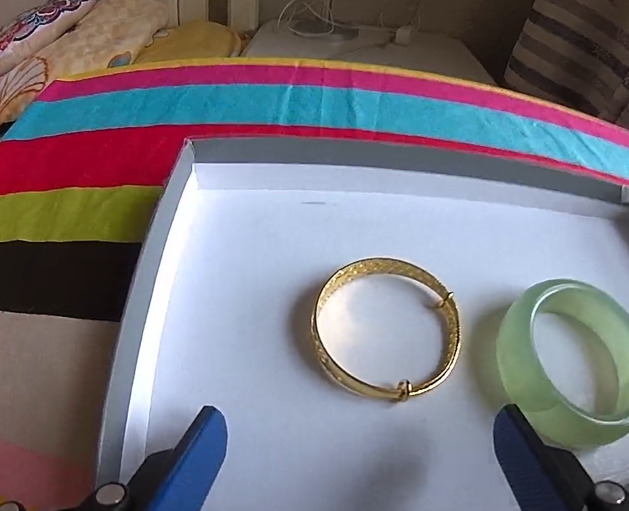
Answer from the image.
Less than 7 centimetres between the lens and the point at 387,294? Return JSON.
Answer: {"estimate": false}
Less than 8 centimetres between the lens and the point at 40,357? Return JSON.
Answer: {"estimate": false}
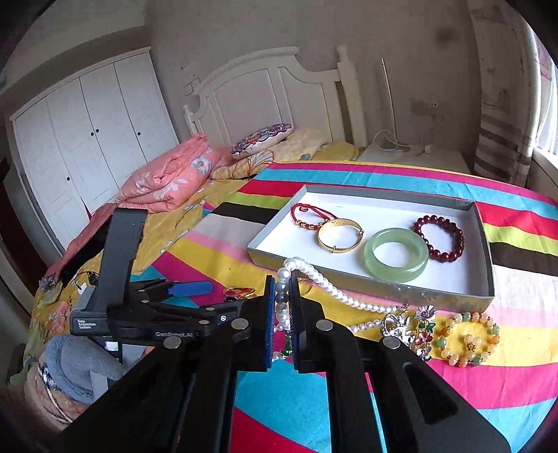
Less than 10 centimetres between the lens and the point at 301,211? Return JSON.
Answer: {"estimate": false}
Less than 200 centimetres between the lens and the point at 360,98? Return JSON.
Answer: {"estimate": true}
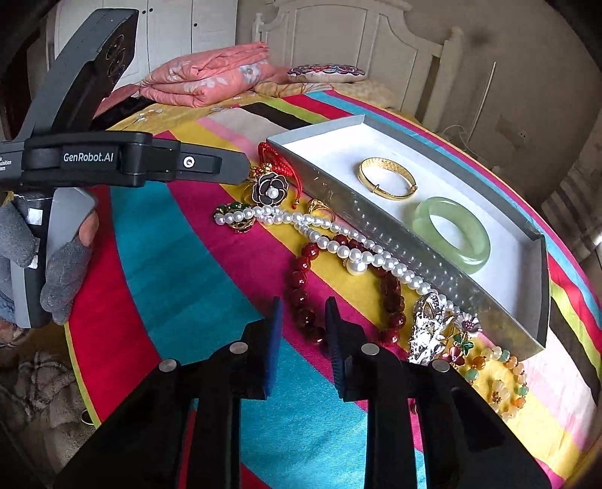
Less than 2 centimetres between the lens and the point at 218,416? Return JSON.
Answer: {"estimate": false}
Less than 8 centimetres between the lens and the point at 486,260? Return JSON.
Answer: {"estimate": false}
